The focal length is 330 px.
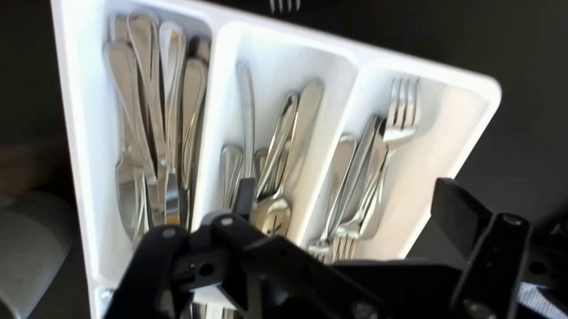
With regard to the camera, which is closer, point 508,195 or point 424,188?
point 424,188

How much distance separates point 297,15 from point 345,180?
0.147 m

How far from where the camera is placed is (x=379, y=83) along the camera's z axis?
255mm

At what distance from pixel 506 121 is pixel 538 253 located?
202 millimetres

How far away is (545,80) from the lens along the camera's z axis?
0.255 metres

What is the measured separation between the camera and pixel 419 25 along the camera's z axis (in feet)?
0.776

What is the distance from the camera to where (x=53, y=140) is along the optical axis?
29.6 cm

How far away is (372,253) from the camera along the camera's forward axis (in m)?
0.331

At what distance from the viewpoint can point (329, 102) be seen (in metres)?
0.257

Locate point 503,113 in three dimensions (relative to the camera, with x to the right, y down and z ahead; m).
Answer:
(0.180, -0.039, 0.271)

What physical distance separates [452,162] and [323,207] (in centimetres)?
12.1

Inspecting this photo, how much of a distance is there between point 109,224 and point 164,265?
10.50 inches

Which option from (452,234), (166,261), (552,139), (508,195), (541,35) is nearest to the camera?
(166,261)

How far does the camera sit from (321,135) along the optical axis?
0.269 m

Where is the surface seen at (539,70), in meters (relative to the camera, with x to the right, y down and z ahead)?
(0.195, -0.070, 0.251)

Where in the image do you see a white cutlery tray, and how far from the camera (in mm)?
(361, 55), 202 mm

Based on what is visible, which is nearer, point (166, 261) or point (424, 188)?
point (166, 261)

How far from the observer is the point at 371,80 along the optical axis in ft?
0.830
